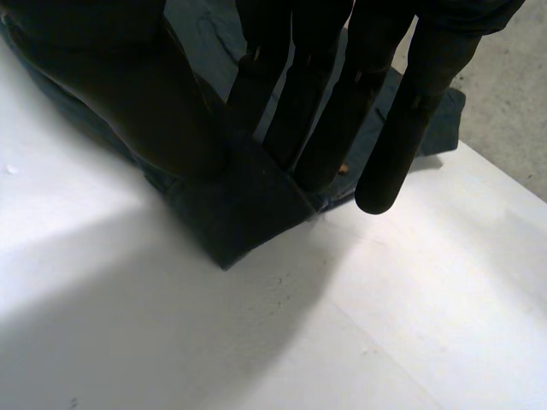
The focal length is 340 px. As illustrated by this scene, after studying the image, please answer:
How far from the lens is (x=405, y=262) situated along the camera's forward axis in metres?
0.21

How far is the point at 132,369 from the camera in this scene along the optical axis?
0.10 meters

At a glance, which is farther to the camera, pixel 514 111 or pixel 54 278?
pixel 514 111

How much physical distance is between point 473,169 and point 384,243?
12.65 inches

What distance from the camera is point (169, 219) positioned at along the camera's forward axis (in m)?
0.14

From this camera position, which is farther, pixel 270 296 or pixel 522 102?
pixel 522 102

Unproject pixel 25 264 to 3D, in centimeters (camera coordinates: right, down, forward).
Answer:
(-8.0, 2.0, 10.9)

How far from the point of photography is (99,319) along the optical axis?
107mm

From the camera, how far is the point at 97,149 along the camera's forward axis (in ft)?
0.52

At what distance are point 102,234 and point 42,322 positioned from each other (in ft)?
0.12

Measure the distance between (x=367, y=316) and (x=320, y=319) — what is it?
29 mm

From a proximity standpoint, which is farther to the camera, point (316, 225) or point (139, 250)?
point (316, 225)

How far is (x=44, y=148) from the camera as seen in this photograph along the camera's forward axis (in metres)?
0.14

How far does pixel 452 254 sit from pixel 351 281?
11.2 cm

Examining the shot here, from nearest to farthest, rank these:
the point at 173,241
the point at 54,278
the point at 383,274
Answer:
the point at 54,278 → the point at 173,241 → the point at 383,274

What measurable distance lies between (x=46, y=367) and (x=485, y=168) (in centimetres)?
54.8

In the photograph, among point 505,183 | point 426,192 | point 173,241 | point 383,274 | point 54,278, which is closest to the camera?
point 54,278

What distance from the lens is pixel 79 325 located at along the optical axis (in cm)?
10.4

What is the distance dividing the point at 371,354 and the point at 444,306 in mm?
75

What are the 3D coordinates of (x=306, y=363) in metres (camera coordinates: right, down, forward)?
(0.014, 0.061, 0.128)

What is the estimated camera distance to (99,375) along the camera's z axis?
9.7 cm

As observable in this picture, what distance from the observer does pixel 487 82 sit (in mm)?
533

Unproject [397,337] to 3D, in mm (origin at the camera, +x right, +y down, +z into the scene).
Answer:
(60, 64, 158)
